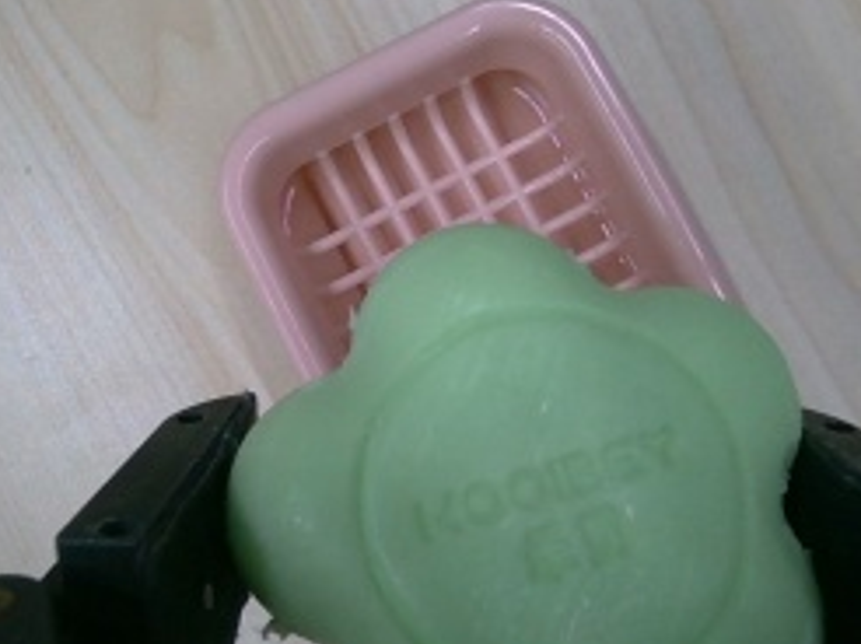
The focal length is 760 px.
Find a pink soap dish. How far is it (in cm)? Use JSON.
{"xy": [470, 127], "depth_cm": 16.7}
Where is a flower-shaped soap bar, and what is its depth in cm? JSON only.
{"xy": [512, 537], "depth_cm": 6.8}
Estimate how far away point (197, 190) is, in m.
0.187
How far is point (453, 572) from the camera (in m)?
0.069
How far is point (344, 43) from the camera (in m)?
0.188
